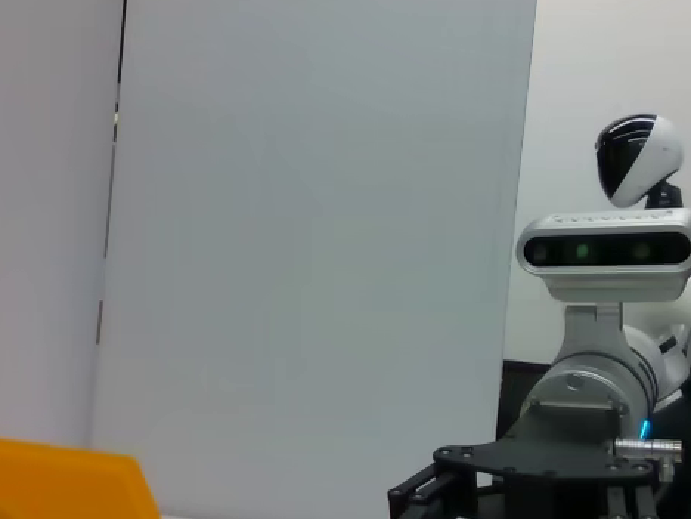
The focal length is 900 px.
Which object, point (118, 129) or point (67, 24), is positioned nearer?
point (67, 24)

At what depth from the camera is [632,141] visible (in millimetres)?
2108

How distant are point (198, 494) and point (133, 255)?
0.246 metres

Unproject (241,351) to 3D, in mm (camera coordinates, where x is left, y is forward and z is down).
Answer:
(102, 872, 90)

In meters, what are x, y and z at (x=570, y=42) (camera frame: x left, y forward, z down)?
(-0.682, 2.791, -0.658)

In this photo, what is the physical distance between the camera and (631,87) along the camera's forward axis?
9.008 ft

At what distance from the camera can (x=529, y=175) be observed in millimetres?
2795

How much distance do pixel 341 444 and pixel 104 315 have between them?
0.895 ft

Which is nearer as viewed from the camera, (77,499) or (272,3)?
(77,499)

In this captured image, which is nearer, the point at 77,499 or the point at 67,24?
the point at 77,499

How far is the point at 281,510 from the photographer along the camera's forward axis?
2.808 feet

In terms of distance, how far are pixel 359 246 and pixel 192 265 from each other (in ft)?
0.554

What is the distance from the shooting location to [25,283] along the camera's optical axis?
2.520 feet

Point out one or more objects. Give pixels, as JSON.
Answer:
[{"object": "trash can", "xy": [25, 503]}]

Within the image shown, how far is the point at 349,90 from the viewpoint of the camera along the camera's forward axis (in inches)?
34.02

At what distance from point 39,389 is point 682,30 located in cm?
243.6

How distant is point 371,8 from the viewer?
86.3 centimetres

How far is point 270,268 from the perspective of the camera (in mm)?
871
